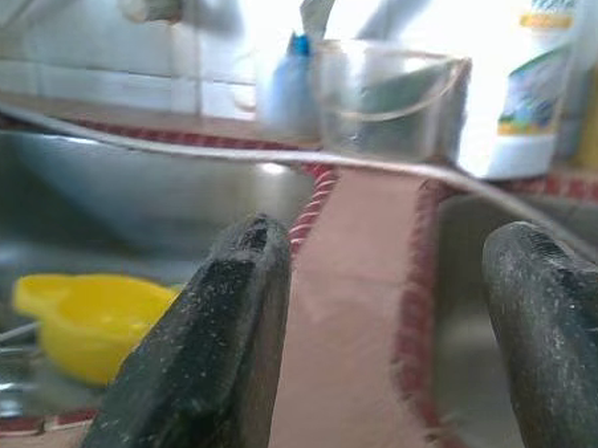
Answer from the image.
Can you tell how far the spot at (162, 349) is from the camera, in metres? 0.064 metres from the camera.
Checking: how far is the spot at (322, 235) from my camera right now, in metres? Somewhere near 0.334 metres.
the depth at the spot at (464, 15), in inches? Depth: 18.3 inches.
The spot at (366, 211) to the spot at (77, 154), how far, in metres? Approximately 0.307 metres.
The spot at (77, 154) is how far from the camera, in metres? 0.524 metres, roughly.
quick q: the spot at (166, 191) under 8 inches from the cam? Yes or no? No
